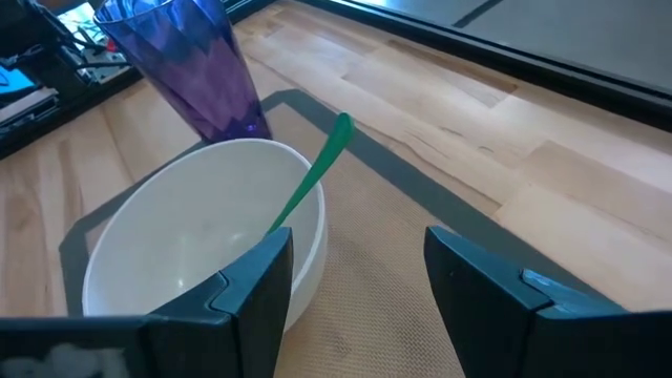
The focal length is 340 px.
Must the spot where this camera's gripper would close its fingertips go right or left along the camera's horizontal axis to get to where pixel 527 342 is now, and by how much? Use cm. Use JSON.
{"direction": "right", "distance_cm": 2.4}

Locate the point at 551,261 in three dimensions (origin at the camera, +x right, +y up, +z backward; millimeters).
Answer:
(136, -48, -210)

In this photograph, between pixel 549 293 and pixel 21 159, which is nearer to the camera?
pixel 549 293

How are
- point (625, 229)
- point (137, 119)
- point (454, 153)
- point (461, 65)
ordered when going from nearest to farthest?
point (625, 229), point (454, 153), point (461, 65), point (137, 119)

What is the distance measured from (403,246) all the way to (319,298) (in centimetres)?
6.9

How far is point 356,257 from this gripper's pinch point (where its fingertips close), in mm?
141

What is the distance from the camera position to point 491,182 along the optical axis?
25.7 cm

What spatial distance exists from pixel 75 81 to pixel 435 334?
56.7 cm

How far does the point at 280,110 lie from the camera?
382 millimetres

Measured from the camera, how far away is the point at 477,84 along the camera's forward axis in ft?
1.079

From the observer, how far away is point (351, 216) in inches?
10.61

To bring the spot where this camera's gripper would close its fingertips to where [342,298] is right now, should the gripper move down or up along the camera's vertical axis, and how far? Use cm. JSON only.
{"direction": "down", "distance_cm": 5.8}

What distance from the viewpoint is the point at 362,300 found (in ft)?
0.738

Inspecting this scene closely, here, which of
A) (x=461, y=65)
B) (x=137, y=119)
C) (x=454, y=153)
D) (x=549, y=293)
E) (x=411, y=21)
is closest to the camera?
(x=549, y=293)

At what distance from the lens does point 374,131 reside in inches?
12.75

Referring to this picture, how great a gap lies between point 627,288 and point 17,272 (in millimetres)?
491

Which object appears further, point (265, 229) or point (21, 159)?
point (21, 159)

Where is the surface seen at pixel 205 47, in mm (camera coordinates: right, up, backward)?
(-95, 102, -250)

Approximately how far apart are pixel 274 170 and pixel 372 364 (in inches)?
5.41

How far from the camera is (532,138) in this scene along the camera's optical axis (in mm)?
273

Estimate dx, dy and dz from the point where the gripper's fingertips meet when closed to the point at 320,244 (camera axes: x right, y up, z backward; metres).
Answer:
(-0.017, -0.012, -0.069)

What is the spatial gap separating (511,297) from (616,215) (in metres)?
0.215

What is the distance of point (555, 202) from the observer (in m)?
0.234

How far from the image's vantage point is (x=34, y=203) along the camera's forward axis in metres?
0.391

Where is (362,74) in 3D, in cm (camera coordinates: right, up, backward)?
(3.3, 12.7, -38.8)

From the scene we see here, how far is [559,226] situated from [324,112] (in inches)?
9.19
